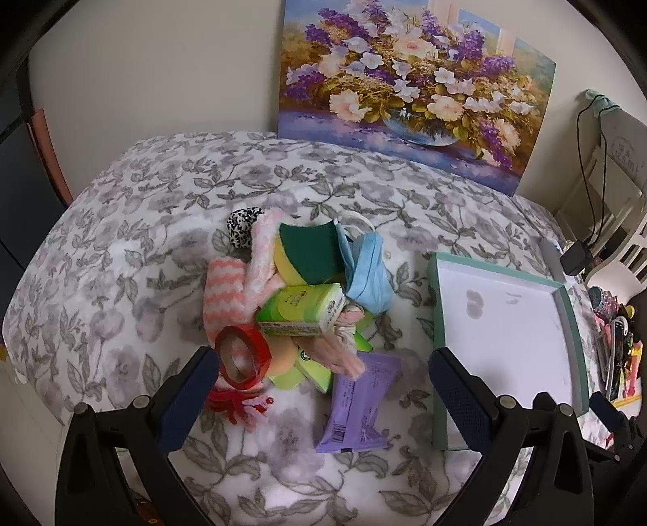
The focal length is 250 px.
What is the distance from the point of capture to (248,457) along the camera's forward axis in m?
0.178

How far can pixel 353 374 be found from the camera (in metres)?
0.167

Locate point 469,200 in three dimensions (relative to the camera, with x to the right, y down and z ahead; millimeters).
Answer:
(290, -154, 410)

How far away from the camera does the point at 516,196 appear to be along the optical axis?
0.474 m

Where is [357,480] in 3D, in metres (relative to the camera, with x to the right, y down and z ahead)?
(0.032, 0.186, 0.171)

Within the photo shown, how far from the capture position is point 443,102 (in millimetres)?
368

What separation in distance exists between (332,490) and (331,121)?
0.606 m

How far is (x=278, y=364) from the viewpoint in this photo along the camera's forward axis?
20.4cm

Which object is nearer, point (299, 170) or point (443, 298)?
point (443, 298)

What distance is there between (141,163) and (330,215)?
1.689 feet

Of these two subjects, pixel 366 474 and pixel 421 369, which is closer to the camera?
pixel 366 474

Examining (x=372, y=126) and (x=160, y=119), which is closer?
(x=372, y=126)

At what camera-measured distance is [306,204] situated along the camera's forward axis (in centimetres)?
36.8

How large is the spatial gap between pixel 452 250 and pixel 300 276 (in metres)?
0.247

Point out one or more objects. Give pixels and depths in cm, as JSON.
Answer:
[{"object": "green tissue pack", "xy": [301, 310], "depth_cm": 19.2}, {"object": "blue face mask", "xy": [368, 271], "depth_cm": 22.5}, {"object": "purple wipes pack", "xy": [358, 405], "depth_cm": 18.5}, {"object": "red tape roll", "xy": [242, 358], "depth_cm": 20.6}, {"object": "flower painting", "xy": [413, 81], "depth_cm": 35.5}]

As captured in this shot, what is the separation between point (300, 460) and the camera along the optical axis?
0.180 m

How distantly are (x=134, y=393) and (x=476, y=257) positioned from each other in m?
0.496

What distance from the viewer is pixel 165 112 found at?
0.496 meters
